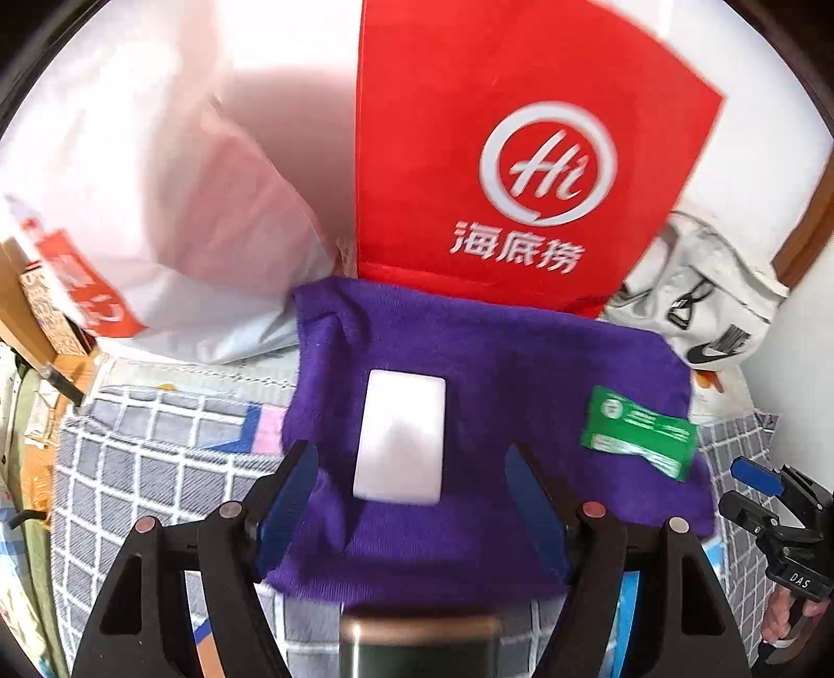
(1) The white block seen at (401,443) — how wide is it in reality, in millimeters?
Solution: 50 mm.
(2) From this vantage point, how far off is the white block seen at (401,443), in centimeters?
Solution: 18.3 cm.
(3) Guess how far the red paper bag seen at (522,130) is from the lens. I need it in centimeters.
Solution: 13.2 cm.
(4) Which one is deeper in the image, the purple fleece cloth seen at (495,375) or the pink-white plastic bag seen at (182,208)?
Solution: The purple fleece cloth.
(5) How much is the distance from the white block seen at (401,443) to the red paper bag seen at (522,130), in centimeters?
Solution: 19.1 cm.
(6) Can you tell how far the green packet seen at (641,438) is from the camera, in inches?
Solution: 8.7 in.
